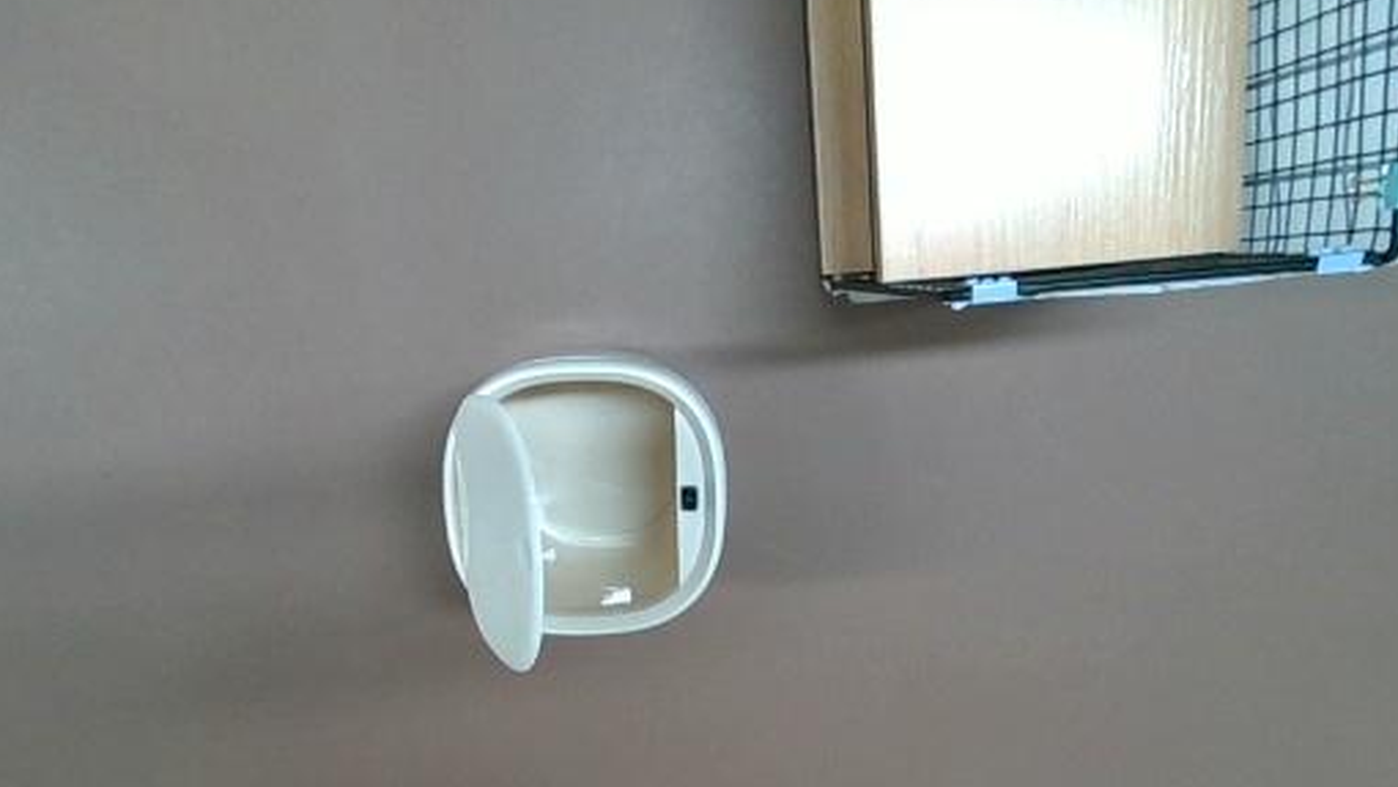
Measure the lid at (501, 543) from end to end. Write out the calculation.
True size ≈ 12.2 cm
Edges: (490, 400), (512, 668)
Size in the image = √((512 − 490)² + (668 − 400)²) = 269 px
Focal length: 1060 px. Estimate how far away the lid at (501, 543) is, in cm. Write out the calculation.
Distance from the camera = focal length × true size ÷ size in the image = 1060 × 12.2 ÷ 269 = 48.1 cm
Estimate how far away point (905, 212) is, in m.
0.444
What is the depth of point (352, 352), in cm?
61.2
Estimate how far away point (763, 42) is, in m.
0.576
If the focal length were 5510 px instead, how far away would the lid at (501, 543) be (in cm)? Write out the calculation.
Distance from the camera = focal length × true size ÷ size in the image = 5510 × 12.2 ÷ 269 = 249.9 cm
